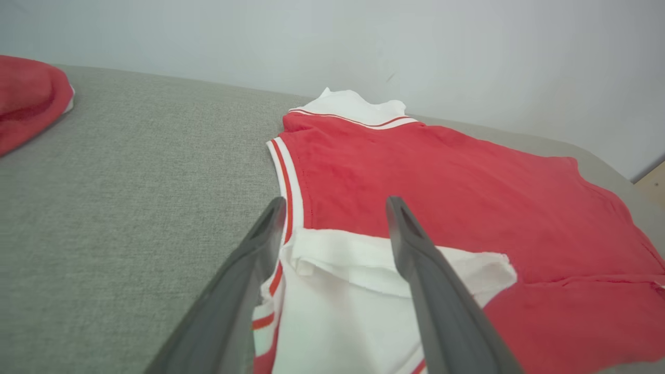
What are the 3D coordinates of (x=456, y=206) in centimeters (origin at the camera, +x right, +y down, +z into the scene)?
(11.4, 0.8, 23.0)

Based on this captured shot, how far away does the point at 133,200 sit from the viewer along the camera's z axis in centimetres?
14.9

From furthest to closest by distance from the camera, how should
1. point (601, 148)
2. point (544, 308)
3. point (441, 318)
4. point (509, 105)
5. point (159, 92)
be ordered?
1. point (601, 148)
2. point (509, 105)
3. point (159, 92)
4. point (544, 308)
5. point (441, 318)

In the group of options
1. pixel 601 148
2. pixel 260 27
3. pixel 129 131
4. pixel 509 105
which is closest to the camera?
pixel 129 131

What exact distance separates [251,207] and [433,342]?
13.6cm

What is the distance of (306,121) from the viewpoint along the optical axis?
0.791ft

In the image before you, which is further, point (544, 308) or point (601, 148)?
point (601, 148)

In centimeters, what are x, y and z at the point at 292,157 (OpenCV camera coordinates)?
(-3.4, -3.4, 20.8)

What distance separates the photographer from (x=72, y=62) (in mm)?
362

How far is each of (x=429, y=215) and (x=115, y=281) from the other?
8.30 inches

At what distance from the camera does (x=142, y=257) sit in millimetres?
128

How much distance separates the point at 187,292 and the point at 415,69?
1.723 ft

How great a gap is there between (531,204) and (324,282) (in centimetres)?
25.1

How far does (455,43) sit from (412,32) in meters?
0.10

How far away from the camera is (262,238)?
0.08 m

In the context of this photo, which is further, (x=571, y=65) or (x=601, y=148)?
(x=601, y=148)

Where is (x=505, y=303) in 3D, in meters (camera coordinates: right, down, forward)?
(0.114, 0.070, 0.163)

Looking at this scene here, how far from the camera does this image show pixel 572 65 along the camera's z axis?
541 mm

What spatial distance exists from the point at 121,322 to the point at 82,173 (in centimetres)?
10.7

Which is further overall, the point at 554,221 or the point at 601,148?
the point at 601,148

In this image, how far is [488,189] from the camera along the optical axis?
0.25m

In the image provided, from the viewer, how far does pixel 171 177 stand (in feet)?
0.55

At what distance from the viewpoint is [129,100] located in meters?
0.22
